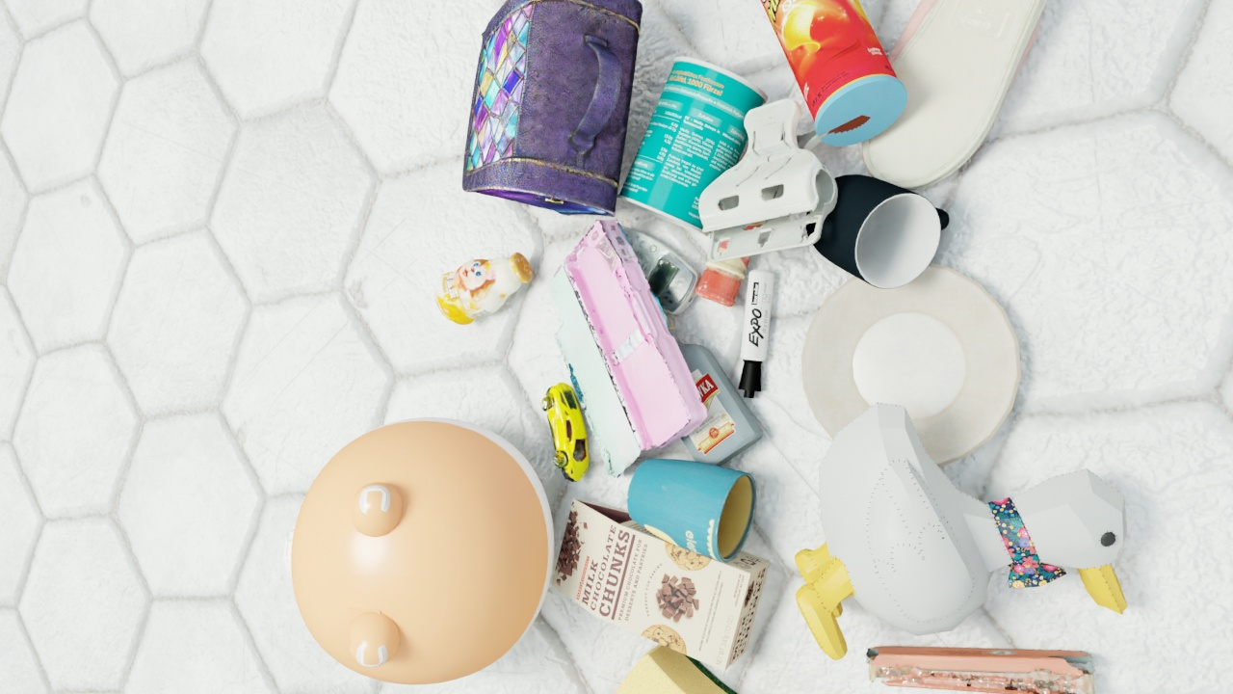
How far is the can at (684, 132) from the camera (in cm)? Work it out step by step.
Opposite edges: (725, 70), (663, 215)
Actual size ≈ 15.5 cm
Apparent size = √((725 - 663)² + (215 - 70)²) = 158 px
Focal length ≈ 880 px
Distance = focal length · actual size / apparent size = 880 · 15.5 / 158 = 86.3 cm
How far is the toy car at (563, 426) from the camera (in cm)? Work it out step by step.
Opposite edges: (558, 383), (579, 481)
Actual size ≈ 10.6 cm
Apparent size = √((579 - 558)² + (481 - 383)²) = 100 px
Distance = focal length · actual size / apparent size = 880 · 10.6 / 100 = 93.3 cm
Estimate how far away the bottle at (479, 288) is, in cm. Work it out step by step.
Opposite edges: (438, 306), (531, 267)
Actual size ≈ 11.2 cm
Apparent size = √((531 - 438)² + (306 - 267)²) = 101 px
Distance = focal length · actual size / apparent size = 880 · 11.2 / 101 = 97.6 cm
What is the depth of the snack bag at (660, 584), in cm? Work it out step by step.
Opposite edges: (558, 552), (756, 617)
Actual size ≈ 20.7 cm
Apparent size = √((756 - 558)² + (617 - 552)²) = 208 px
Distance = focal length · actual size / apparent size = 880 · 20.7 / 208 = 87.6 cm
